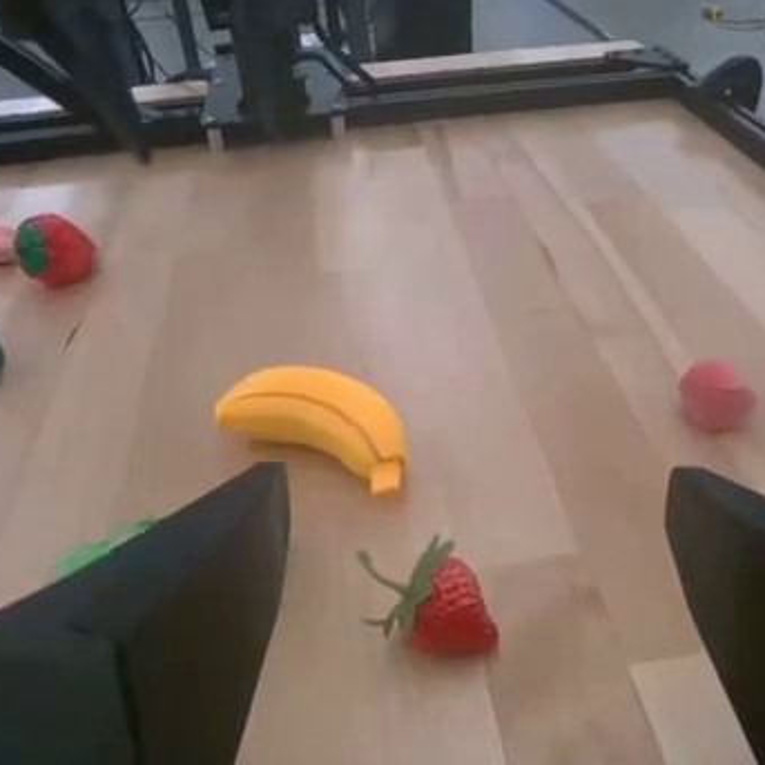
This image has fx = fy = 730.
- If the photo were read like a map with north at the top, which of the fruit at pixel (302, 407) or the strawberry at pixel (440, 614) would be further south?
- the strawberry
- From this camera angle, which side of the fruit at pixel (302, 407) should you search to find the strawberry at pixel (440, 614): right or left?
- right
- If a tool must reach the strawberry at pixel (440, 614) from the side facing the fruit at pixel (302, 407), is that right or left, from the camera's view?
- left
